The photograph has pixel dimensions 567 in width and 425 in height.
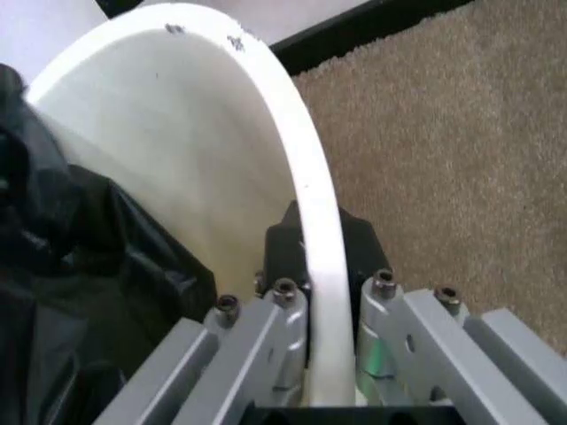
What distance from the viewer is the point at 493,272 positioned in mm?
305

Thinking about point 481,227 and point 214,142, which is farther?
point 481,227

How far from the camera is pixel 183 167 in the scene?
19.6 centimetres

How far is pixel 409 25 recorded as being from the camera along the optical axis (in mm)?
407

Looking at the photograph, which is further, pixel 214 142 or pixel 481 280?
pixel 481 280

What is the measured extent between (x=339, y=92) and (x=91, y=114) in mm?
330

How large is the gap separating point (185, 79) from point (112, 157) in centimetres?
7.9

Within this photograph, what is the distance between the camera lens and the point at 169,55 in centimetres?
14.7

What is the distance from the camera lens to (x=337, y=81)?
0.429 meters

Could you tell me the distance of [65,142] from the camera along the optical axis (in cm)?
18.5

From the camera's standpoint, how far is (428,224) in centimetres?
33.8

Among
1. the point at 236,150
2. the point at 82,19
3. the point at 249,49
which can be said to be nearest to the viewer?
the point at 249,49

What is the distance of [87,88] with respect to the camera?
170mm

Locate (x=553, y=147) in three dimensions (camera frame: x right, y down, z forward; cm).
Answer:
(29.9, -5.5, 31.5)

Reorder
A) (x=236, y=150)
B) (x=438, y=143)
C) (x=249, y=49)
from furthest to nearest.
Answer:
(x=438, y=143)
(x=236, y=150)
(x=249, y=49)

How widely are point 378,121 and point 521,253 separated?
0.642ft

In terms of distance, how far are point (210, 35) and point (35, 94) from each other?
4.94 inches

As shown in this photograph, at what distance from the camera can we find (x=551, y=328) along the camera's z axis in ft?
0.915

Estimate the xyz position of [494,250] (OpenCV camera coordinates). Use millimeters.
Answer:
(231, 29, 309)

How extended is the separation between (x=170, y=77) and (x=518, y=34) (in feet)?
1.389

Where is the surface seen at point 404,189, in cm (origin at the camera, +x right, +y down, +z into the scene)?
(15.2, -2.4, 35.7)

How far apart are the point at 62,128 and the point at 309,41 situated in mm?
337
